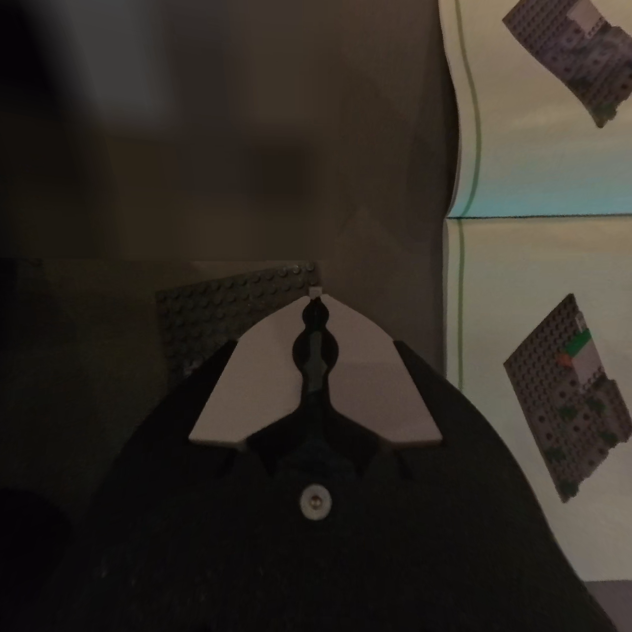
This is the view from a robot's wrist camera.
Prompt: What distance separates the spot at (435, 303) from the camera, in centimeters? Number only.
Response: 15

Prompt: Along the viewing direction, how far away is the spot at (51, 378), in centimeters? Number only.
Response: 16

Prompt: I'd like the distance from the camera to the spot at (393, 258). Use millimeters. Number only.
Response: 153

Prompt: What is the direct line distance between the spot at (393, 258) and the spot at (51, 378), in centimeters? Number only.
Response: 22

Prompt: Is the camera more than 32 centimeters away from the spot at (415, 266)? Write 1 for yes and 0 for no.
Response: 0

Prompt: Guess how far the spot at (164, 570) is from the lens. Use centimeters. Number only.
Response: 4

